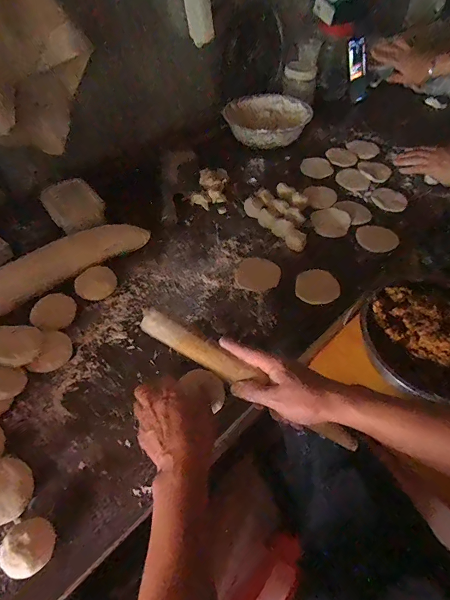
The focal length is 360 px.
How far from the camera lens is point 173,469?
0.36m

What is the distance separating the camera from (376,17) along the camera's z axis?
1.00m

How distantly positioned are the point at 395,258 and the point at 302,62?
65.8cm

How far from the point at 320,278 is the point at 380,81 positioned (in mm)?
864

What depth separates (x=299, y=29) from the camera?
3.396ft

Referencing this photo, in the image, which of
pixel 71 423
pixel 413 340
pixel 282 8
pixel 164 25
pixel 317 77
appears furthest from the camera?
pixel 317 77

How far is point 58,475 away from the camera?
1.416 ft

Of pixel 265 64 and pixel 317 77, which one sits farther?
pixel 317 77

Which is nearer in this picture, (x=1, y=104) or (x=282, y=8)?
(x=1, y=104)

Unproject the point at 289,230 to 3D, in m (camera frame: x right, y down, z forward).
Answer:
(0.126, -0.137, 0.704)

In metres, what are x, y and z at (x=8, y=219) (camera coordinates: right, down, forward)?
(-0.404, -0.149, 0.668)

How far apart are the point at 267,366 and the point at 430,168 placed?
0.70 meters

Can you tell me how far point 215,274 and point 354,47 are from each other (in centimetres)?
90.5

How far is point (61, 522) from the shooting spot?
400mm

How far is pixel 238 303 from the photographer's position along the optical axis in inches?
24.14

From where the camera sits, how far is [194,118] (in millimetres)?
879

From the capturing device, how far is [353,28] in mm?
1036

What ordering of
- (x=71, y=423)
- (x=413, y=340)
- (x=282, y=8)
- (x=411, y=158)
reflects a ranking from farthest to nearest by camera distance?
(x=282, y=8)
(x=411, y=158)
(x=413, y=340)
(x=71, y=423)

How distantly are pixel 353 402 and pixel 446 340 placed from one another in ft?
1.34

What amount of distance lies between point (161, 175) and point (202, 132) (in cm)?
16.8

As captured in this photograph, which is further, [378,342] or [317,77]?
[317,77]

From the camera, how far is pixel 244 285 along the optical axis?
0.64 metres

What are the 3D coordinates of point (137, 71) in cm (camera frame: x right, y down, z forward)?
(-19.2, -50.4, 79.2)
